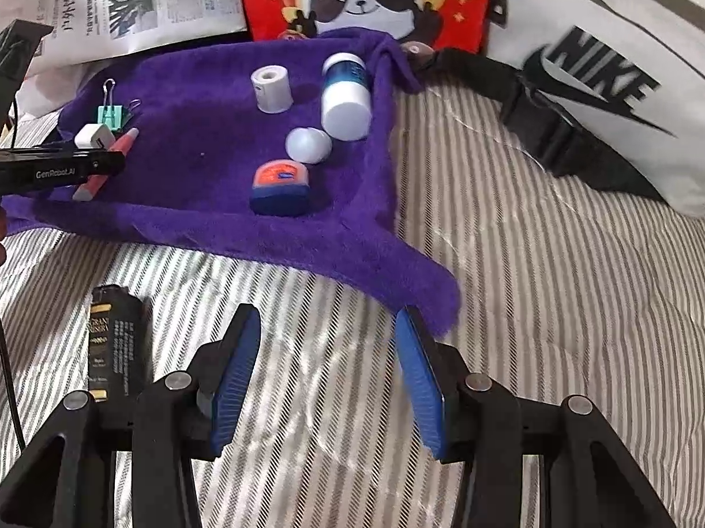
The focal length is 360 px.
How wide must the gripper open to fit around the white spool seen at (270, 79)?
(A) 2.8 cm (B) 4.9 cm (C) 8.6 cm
(A) 2.8 cm

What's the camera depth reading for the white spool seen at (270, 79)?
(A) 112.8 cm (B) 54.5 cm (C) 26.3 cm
(C) 26.3 cm

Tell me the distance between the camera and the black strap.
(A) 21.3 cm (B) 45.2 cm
(A) 21.3 cm

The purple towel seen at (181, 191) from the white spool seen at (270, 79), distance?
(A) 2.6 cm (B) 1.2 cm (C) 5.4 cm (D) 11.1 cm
(D) 11.1 cm

